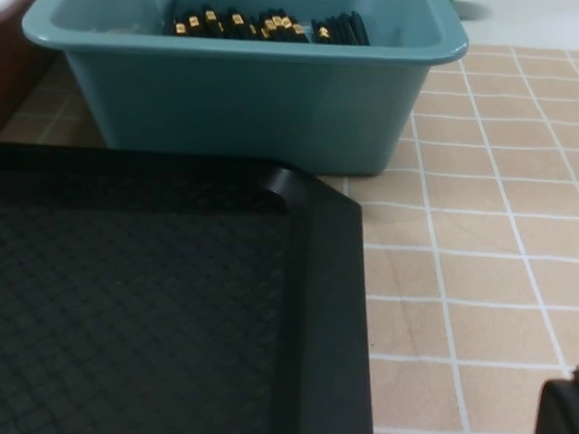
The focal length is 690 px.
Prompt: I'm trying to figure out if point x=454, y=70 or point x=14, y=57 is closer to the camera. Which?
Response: Point x=14, y=57.

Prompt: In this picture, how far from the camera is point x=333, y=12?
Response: 62.2 centimetres.

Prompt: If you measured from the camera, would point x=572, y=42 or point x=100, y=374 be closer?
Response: Point x=100, y=374.

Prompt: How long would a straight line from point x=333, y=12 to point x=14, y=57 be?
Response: 29.0 centimetres.

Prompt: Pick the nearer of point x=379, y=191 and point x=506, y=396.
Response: Point x=506, y=396.

